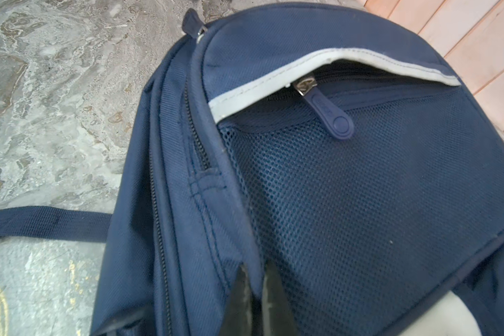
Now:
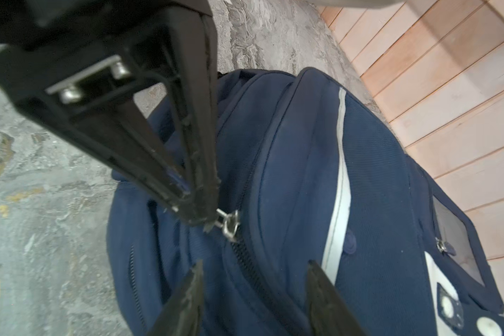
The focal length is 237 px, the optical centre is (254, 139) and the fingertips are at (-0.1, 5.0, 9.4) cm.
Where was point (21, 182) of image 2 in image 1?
[13, 207]
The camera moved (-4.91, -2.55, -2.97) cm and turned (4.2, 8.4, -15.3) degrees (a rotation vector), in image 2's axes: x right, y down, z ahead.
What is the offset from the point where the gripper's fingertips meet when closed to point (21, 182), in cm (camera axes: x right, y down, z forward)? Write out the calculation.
Same point in image 1: (13, 207)
Lens distortion: small
Corrected for the turn = (13, 207) rotated by (-4.2, -8.4, 15.3) degrees = (-91, 155)
Parallax in x = -91 − 21 = -112 px
Pixels from centre = -91 − 254 = -345 px
Depth = (focal length × move right − pixels from centre × move ahead) / parallax = (237 × (-4.91) − (-345) × (-2.97)) / (-112) = (-1163.67 − 1024.65) / (-112) = -2188.32 / (-112) = 19.5 cm
Right of the camera = (x − centre x) × depth / focal length = (21 − 254) × 19.5 / 237 = -19.2 cm
Down from the camera = (y − centre y) × depth / focal length = (182 − 139) × 19.5 / 237 = 3.5 cm
Offset = (right, down, depth) − fingertips = (-19.2, 3.5, 19.5) − (-0.1, 5.0, 9.4) = (-19.1, -1.5, 10.1) cm
Would the fingertips close on that exact spot? no
